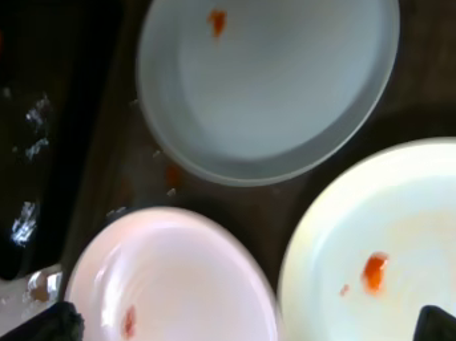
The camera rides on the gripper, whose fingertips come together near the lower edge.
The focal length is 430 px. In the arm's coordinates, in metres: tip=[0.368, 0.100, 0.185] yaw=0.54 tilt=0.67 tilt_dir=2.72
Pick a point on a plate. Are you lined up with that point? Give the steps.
Plate: at (270, 28)
Going straight down, the gripper lands at: (370, 255)
Gap right in the image ≈ -0.067 m
Gap up in the image ≈ 0.158 m
Image right, in the arm's axes = (cos(yaw), sin(yaw)) = (cos(0.54), sin(0.54)) = (0.858, 0.514)
Image up, in the arm's axes = (-sin(yaw), cos(yaw)) = (-0.514, 0.858)
Move = gap right × image right + gap up × image up = -0.067 × (0.858, 0.514) + 0.158 × (-0.514, 0.858) = (-0.139, 0.101) m
Target = tip + move = (0.368, 0.100) + (-0.139, 0.101) = (0.229, 0.201) m
Length of the move = √((-0.139)² + 0.101²) = 0.172 m
Lined up (within 0.02 m)? 0.172 ≥ 0.02, so no
